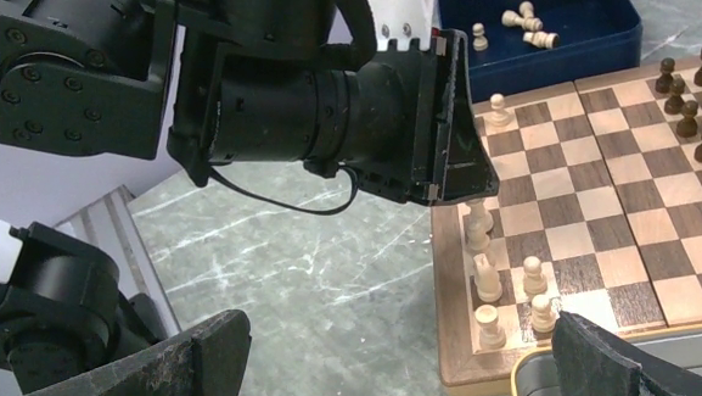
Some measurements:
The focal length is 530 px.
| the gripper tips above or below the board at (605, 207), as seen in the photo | below |
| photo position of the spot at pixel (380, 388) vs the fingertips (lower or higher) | lower |
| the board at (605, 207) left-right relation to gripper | right |
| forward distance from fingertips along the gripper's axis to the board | 20.1 cm |
